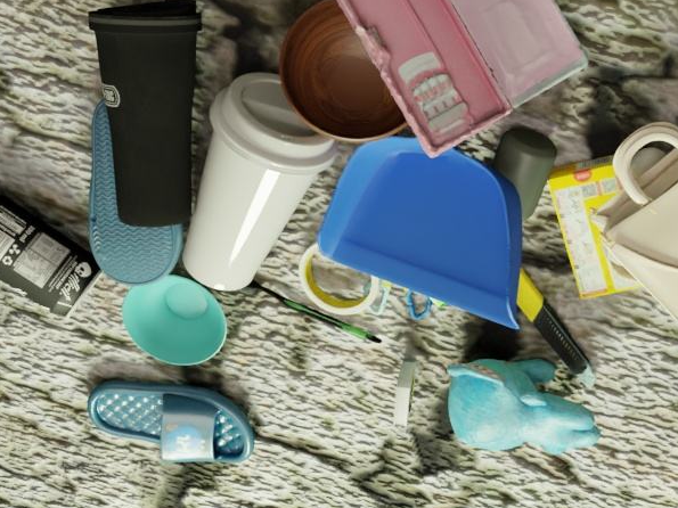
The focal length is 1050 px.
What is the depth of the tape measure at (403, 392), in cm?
122.0
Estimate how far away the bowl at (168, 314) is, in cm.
120.7
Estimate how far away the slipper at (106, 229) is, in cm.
112.9
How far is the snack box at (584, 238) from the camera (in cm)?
111.3
